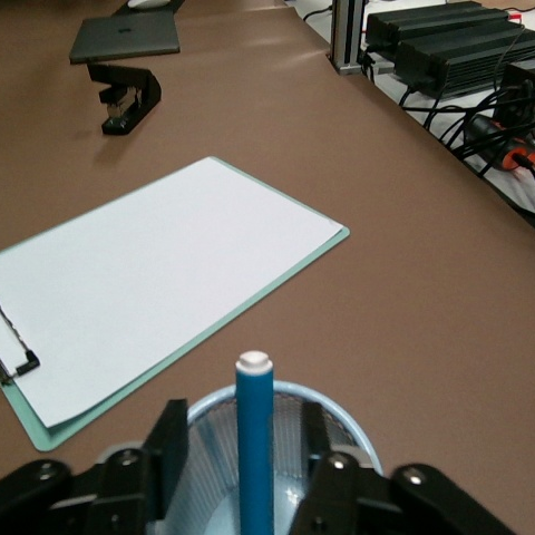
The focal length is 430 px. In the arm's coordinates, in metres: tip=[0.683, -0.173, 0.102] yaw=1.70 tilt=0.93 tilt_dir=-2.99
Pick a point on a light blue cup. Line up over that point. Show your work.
Light blue cup: pixel (206, 501)
Where the gripper would land: (247, 435)
Offset right in the picture ≈ -0.023 m
Offset up in the picture ≈ -0.008 m
Picture right, in the arm's axes = (cos(yaw), sin(yaw)) = (cos(1.70), sin(1.70)) = (-0.129, 0.992)
Picture up, in the arm's axes = (-sin(yaw), cos(yaw)) = (-0.992, -0.129)
Move = offset right × picture right + offset up × picture up = -0.023 × (-0.129, 0.992) + (-0.008) × (-0.992, -0.129) = (0.011, -0.022) m
Goal = tip + move = (0.683, -0.173) + (0.011, -0.022) = (0.694, -0.195) m
Length of the move = √(0.011² + (-0.022)²) = 0.025 m
Lined up to begin with (within 0.02 m)? 0.025 ≥ 0.02, so no
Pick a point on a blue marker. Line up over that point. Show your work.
Blue marker: pixel (255, 390)
Where the gripper would land: (247, 435)
Offset right in the picture ≈ 0.003 m
Offset up in the picture ≈ 0.011 m
Picture right, in the arm's axes = (cos(yaw), sin(yaw)) = (cos(1.70), sin(1.70)) = (-0.129, 0.992)
Picture up, in the arm's axes = (-sin(yaw), cos(yaw)) = (-0.992, -0.129)
Move = offset right × picture right + offset up × picture up = 0.003 × (-0.129, 0.992) + 0.011 × (-0.992, -0.129) = (-0.011, 0.002) m
Goal = tip + move = (0.683, -0.173) + (-0.011, 0.002) = (0.672, -0.171) m
Length of the move = √((-0.011)² + 0.002²) = 0.011 m
Lined up to begin with (within 0.02 m)? 0.011 < 0.02, so yes
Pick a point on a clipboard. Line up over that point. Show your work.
Clipboard: pixel (158, 227)
Where the gripper would land: (247, 435)
Offset right in the picture ≈ -0.105 m
Offset up in the picture ≈ 0.266 m
Picture right, in the arm's axes = (cos(yaw), sin(yaw)) = (cos(1.70), sin(1.70)) = (-0.129, 0.992)
Picture up, in the arm's axes = (-sin(yaw), cos(yaw)) = (-0.992, -0.129)
Move = offset right × picture right + offset up × picture up = -0.105 × (-0.129, 0.992) + 0.266 × (-0.992, -0.129) = (-0.250, -0.138) m
Goal = tip + move = (0.683, -0.173) + (-0.250, -0.138) = (0.433, -0.311) m
Length of the move = √((-0.250)² + (-0.138)²) = 0.286 m
Lined up to begin with (within 0.02 m)? 0.286 ≥ 0.02, so no
